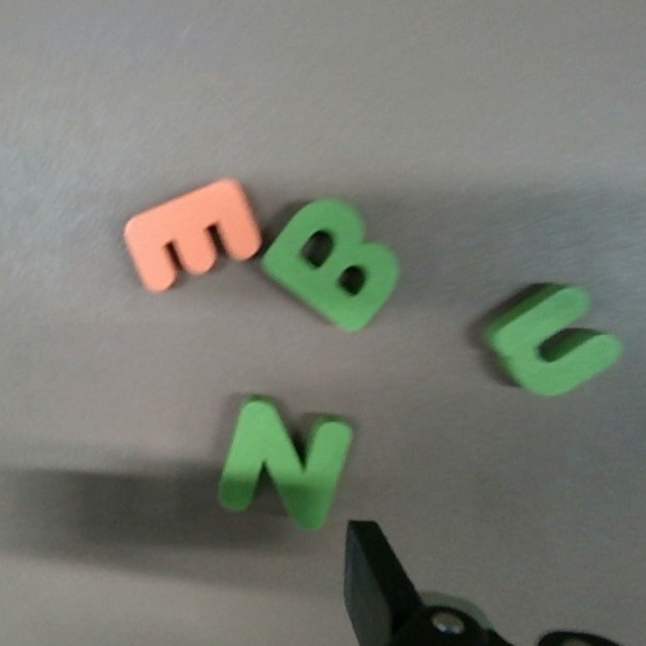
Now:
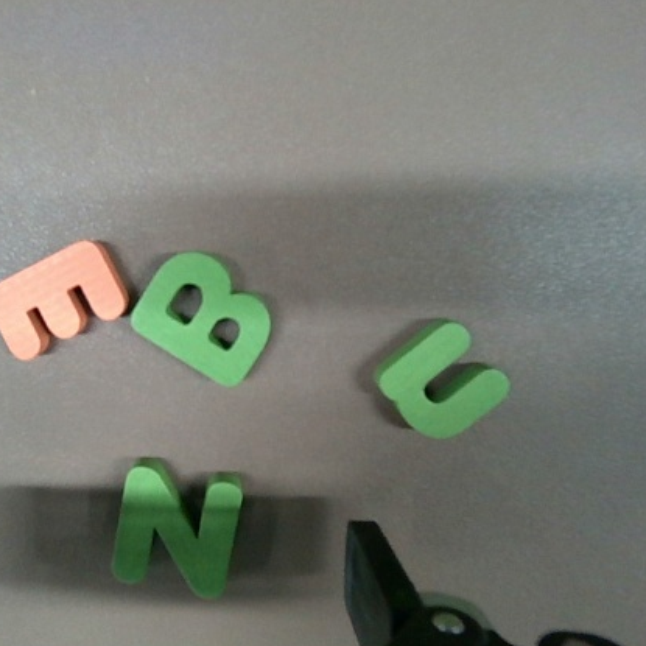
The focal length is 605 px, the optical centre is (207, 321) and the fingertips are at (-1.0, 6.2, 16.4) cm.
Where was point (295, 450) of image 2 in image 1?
[402, 397]
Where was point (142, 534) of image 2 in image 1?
[251, 466]
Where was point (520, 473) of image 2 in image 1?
[617, 437]
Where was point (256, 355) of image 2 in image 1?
[379, 304]
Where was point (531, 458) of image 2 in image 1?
[628, 424]
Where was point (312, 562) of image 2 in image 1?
[410, 503]
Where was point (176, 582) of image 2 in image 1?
[275, 515]
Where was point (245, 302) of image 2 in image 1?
[374, 252]
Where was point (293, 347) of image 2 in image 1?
[412, 300]
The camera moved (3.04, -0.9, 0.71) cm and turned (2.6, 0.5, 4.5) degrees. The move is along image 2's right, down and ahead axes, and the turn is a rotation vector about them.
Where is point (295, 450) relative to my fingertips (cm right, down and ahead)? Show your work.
Same point in image 1: (402, 397)
Lens distortion: small
Corrected for the turn = (402, 397) rotated by (-2.6, -0.5, -4.5) degrees = (404, 409)
Parallax in x = 404 − 295 = 109 px
Pixels from centre = 404 − 207 = 197 px
Depth = (focal length × move right − pixels from centre × move ahead) / parallax = (605 × 3.04 − 197 × 0.71) / 109 = (1839.2 − 139.87) / 109 = 1699.33 / 109 = 15.6 cm
Right of the camera = (x − centre x) × depth / focal length = (295 − 207) × 15.6 / 605 = 2.3 cm
Down from the camera = (y − centre y) × depth / focal length = (450 − 321) × 15.6 / 605 = 3.3 cm
Offset = (right, down, depth) − fingertips = (2.3, 3.3, 15.6) − (-1.0, 6.2, 16.4) = (3.3, -2.9, -0.8) cm
Would the fingertips close on that exact spot? no
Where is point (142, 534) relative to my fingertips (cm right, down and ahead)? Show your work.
Same point in image 1: (251, 466)
Lens distortion: small
Corrected for the turn = (251, 466) rotated by (-2.6, -0.5, -4.5) degrees = (259, 491)
Parallax in x = 259 − 142 = 117 px
Pixels from centre = 259 − 207 = 52 px
Depth = (focal length × move right − pixels from centre × move ahead) / parallax = (605 × 3.04 − 52 × 0.71) / 117 = (1839.2 − 36.92) / 117 = 1802.28 / 117 = 15.4 cm
Right of the camera = (x − centre x) × depth / focal length = (142 − 207) × 15.4 / 605 = -1.7 cm
Down from the camera = (y − centre y) × depth / focal length = (534 − 321) × 15.4 / 605 = 5.4 cm
Offset = (right, down, depth) − fingertips = (-1.7, 5.4, 15.4) − (-1.0, 6.2, 16.4) = (-0.7, -0.8, -1.0) cm
Would the fingertips close on that exact spot? yes
